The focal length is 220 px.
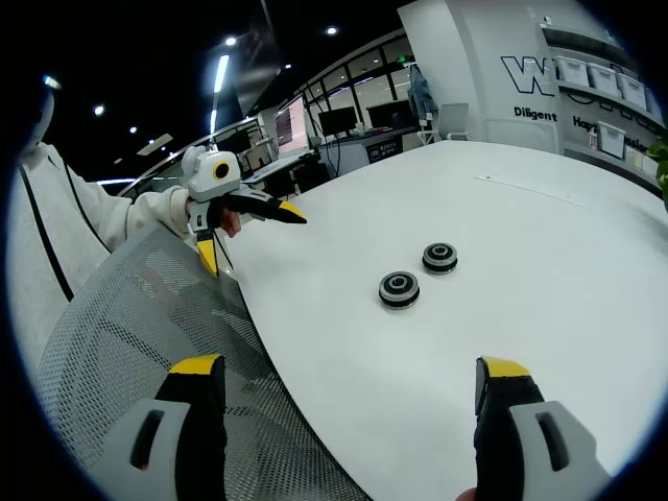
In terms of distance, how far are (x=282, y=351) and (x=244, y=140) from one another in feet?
13.029

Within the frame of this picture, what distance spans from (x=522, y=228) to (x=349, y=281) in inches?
11.19

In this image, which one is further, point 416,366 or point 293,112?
point 293,112

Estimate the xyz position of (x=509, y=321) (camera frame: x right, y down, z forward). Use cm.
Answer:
(15.9, 6.3, 16.2)

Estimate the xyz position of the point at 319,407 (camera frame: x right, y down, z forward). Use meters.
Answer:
(-0.020, 0.127, 0.154)

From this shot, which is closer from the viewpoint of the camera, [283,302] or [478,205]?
[283,302]

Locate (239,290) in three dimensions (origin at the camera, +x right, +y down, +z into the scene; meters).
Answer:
(-0.180, 0.059, 0.350)

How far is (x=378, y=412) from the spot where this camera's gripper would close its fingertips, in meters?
0.065

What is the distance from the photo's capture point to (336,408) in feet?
0.494

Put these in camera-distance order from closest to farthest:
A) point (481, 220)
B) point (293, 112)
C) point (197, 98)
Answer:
point (481, 220) < point (293, 112) < point (197, 98)

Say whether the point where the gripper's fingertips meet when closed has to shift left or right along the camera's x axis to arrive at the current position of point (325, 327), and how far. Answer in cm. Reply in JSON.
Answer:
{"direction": "left", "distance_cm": 2.4}

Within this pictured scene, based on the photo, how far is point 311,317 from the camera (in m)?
0.247

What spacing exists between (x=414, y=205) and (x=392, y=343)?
30.5 centimetres

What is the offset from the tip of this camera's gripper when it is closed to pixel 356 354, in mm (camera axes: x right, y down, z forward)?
(8, 29, 67)

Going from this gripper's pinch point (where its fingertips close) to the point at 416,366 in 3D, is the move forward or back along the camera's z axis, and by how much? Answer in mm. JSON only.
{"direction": "forward", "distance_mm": 39}

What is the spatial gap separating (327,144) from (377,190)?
7.642ft

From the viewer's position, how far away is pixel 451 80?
158.4 cm

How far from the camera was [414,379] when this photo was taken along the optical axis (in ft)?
0.508

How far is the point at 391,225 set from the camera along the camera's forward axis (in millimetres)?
372

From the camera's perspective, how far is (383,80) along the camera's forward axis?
9.721 ft

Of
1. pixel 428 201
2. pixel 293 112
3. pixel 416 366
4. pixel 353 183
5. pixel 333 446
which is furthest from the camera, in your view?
pixel 293 112

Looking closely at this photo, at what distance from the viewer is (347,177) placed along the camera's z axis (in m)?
0.732

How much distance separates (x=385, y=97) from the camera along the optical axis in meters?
3.168

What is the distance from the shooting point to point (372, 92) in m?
3.289

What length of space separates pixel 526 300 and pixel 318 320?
0.232 metres

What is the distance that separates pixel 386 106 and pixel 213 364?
3.655 metres
